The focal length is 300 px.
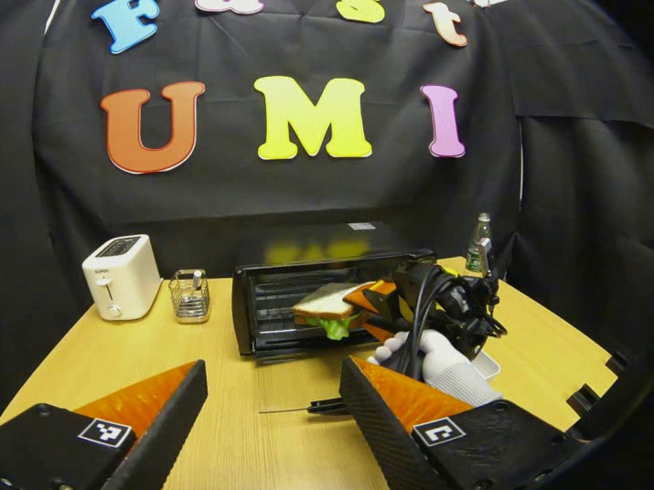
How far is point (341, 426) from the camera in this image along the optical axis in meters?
0.307

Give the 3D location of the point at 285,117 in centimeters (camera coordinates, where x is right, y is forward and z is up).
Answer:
(-10.0, 71.7, 39.3)

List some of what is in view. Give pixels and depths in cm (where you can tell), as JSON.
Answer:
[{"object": "small wire holder", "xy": [190, 295]}, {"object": "white toaster", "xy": [121, 276], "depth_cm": 44.5}, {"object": "light wooden table", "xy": [244, 462]}, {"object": "black electric oven", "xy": [327, 292]}]

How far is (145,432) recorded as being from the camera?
6.3cm

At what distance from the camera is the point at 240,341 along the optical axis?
41.5 centimetres

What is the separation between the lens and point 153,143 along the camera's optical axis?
624mm

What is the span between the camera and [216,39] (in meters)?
0.576

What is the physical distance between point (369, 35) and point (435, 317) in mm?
940

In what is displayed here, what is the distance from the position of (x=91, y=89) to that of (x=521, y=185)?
147.6 cm

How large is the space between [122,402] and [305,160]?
761 mm

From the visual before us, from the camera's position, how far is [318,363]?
1.409 ft

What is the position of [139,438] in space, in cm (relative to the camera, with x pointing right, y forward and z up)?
(-5.6, 5.9, -7.3)

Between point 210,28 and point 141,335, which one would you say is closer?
point 141,335

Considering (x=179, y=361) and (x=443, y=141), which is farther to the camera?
(x=443, y=141)

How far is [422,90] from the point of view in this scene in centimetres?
79.6

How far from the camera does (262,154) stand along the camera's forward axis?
72.7cm

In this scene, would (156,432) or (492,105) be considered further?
(492,105)

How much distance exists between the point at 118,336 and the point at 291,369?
33.8 cm
